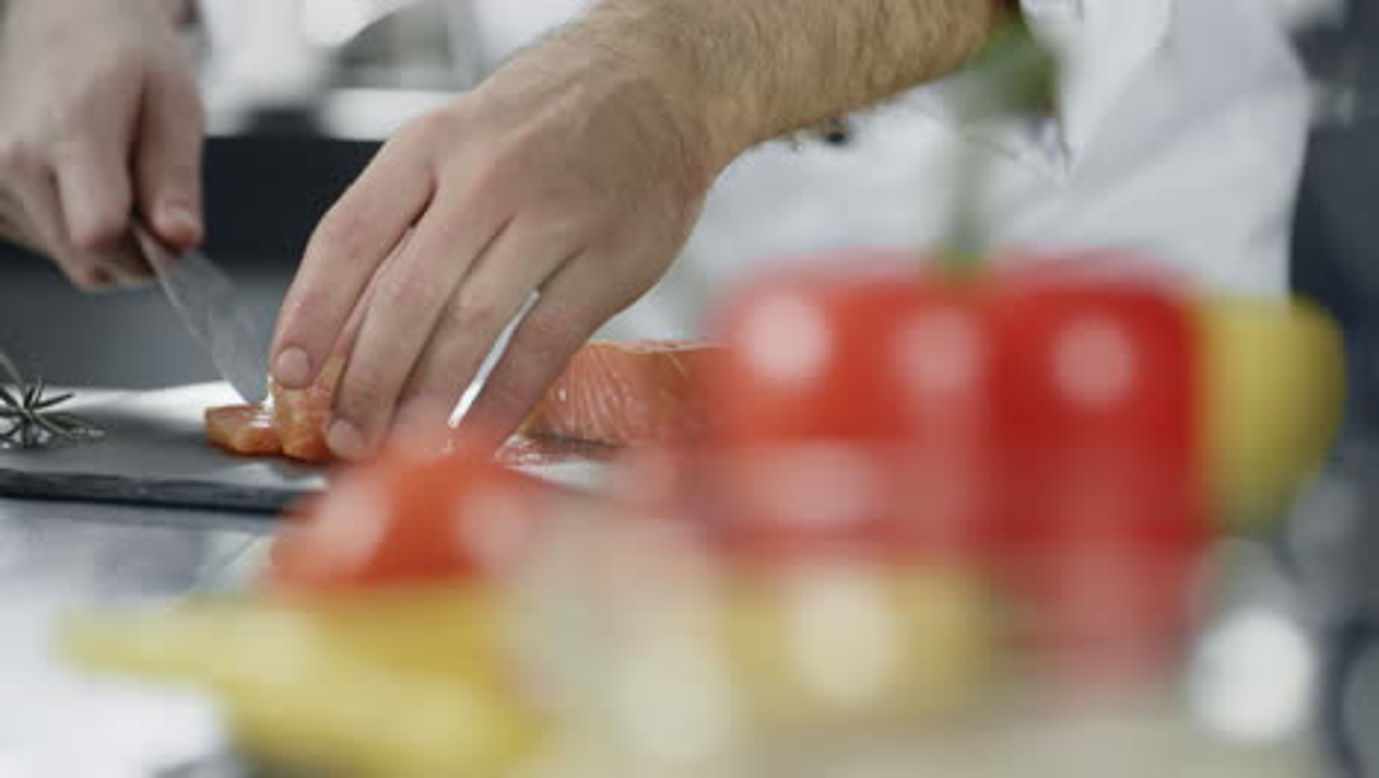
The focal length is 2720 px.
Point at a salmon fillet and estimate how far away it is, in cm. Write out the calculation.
Position in the image: (561, 416)
Edge pixels: (207, 434), (696, 393)
Apparent size = sqrt((696 - 207)^2 + (434 - 393)^2) = 491 px
Real size: about 16.0 cm
Depth = focal length * real size / apparent size = 2720 * 16.0 / 491 = 88.6 cm
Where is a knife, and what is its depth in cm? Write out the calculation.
Position in the image: (210, 313)
Edge pixels: (142, 225), (266, 396)
Apparent size = sqrt((266 - 142)^2 + (396 - 225)^2) = 211 px
Real size: about 7.2 cm
Depth = focal length * real size / apparent size = 2720 * 7.2 / 211 = 92.8 cm
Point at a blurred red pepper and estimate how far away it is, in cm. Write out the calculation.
Position in the image: (973, 440)
Edge pixels: (714, 369), (1203, 505)
Apparent size = sqrt((1203 - 714)^2 + (505 - 369)^2) = 508 px
Real size: about 9.1 cm
Depth = focal length * real size / apparent size = 2720 * 9.1 / 508 = 48.7 cm
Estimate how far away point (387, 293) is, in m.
0.762
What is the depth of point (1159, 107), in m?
1.138
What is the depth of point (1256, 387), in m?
0.646
